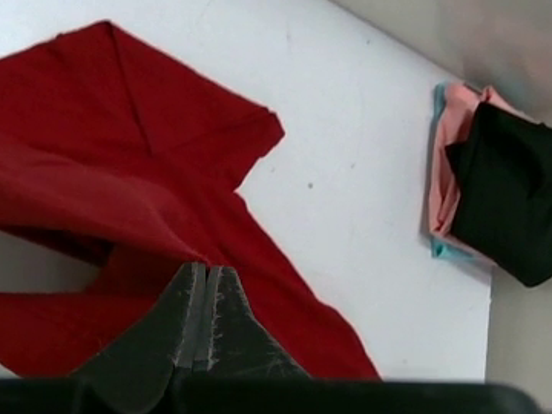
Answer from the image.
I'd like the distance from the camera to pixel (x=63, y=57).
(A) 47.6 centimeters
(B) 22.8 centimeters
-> A
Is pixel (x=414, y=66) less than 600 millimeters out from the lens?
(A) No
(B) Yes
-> A
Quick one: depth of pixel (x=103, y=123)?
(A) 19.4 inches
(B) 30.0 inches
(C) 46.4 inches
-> A
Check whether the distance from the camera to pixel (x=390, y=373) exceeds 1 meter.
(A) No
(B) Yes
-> A
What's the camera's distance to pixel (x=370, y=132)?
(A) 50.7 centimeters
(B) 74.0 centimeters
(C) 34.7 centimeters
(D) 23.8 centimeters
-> B
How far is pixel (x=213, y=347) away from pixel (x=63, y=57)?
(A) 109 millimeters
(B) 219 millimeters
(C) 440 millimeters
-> C
